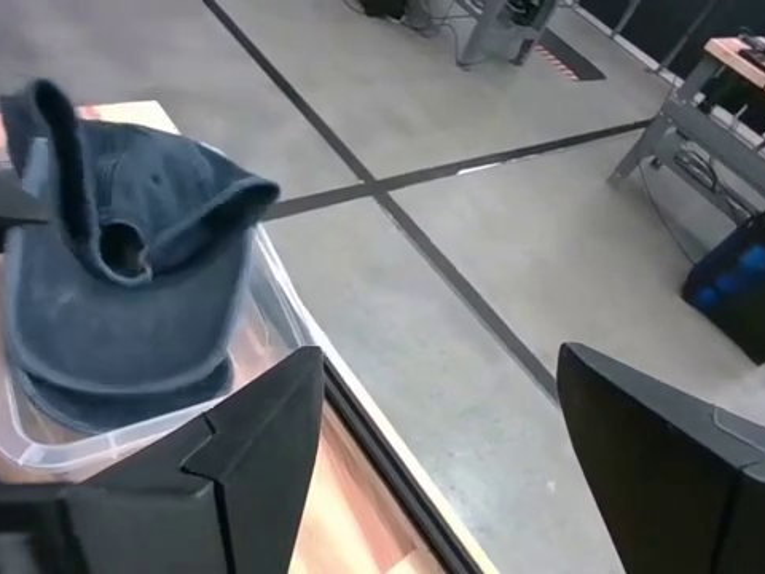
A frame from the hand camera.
**how much further forward from fingertips to the hat at [126, 273]
Roughly is fine.**
23 cm.

**I need to center on the hat at [126, 273]. Shift left or right?**
Left.

